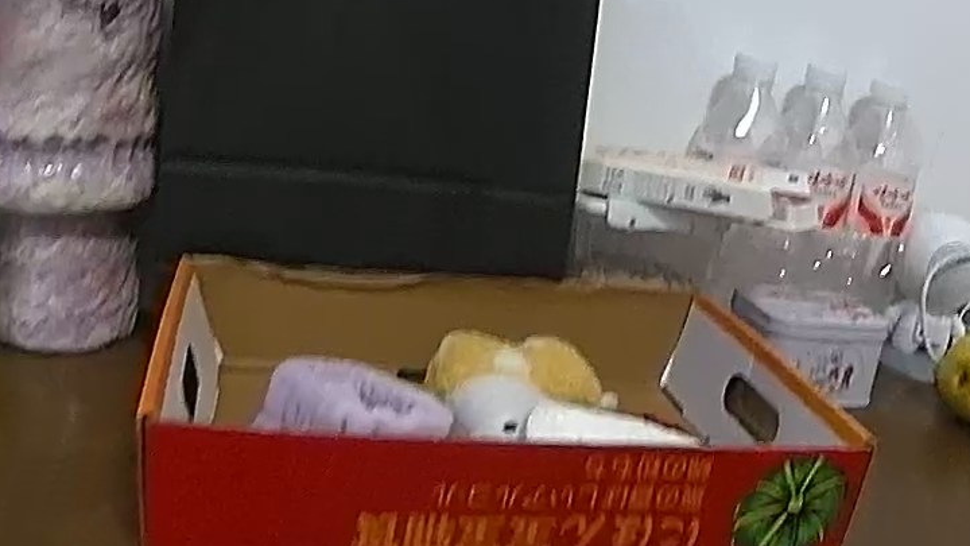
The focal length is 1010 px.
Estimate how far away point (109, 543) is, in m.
0.421
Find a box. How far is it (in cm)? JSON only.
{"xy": [772, 487], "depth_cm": 42.0}
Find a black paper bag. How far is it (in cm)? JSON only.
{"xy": [383, 24], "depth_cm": 56.8}
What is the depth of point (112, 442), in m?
0.509
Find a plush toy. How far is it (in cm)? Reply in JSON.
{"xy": [547, 364], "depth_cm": 53.3}
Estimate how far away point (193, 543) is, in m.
0.401
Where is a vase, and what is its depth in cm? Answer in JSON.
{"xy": [68, 42], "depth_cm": 53.7}
